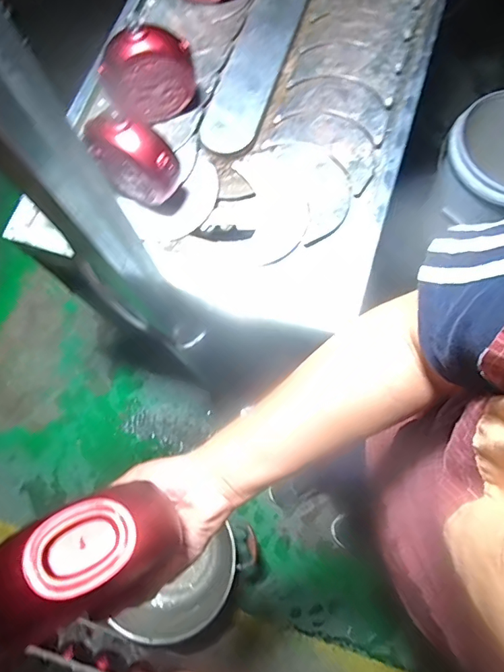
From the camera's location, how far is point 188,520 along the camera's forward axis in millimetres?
372

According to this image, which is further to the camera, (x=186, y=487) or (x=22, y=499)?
(x=22, y=499)

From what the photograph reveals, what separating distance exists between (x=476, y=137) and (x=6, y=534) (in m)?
1.616

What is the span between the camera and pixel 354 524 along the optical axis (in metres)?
1.209

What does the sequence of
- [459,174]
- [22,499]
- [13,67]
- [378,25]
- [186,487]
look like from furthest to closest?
[22,499]
[459,174]
[378,25]
[186,487]
[13,67]

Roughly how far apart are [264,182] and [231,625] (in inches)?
41.32

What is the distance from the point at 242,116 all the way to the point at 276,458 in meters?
0.583

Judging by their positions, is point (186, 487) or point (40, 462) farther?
point (40, 462)

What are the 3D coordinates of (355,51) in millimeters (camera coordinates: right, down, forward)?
(178, -489, 789)

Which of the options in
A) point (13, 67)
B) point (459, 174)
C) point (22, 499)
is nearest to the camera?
point (13, 67)

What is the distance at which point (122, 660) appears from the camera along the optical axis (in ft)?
3.381

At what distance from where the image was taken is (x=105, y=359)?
1353mm

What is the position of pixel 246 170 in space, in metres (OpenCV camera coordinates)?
(-0.009, -0.259, 0.720)

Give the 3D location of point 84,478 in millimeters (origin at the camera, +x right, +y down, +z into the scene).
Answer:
(-461, 392, 1265)

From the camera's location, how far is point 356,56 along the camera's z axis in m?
0.784

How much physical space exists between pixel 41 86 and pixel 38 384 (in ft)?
3.791

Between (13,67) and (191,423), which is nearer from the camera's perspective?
(13,67)

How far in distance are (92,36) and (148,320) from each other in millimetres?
1719

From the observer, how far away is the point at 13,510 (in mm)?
1228

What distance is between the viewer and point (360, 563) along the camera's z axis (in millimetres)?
1170

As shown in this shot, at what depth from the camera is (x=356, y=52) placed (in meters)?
0.787

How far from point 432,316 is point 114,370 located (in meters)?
1.180

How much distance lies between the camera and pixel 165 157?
61.2 centimetres
